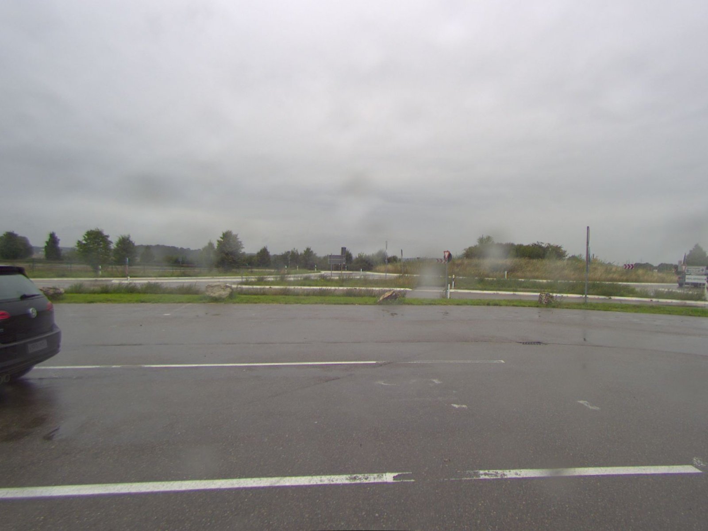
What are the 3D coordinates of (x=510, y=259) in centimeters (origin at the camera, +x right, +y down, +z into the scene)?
(2124, -80, 5846)

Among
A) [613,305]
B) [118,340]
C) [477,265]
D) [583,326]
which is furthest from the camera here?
[477,265]

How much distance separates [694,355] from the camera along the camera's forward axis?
23.5ft

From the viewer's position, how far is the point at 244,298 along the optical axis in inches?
586

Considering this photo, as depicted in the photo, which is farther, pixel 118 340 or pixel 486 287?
pixel 486 287

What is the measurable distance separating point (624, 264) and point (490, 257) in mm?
16578

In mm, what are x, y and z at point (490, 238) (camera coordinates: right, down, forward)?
(23503, -4398, 74601)

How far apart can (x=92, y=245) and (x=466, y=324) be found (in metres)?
45.9

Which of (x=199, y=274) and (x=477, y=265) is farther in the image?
(x=477, y=265)

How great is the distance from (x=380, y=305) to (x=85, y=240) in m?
41.9

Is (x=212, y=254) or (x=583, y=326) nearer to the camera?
(x=583, y=326)

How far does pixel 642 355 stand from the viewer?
7141 millimetres

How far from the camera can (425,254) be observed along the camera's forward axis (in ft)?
217

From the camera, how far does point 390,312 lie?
51.7 ft

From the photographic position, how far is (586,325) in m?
10.4

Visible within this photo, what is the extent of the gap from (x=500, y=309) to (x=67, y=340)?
11.4 meters

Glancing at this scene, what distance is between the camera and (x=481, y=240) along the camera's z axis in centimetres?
7152

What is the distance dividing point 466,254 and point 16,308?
69.4 metres

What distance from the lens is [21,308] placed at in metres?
4.53

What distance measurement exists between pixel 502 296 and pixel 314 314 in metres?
8.61

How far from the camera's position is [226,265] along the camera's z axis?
58447 millimetres

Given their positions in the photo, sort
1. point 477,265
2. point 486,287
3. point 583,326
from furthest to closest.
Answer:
point 477,265, point 486,287, point 583,326

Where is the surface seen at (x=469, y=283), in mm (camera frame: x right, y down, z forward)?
(9353, 1422, 34902)
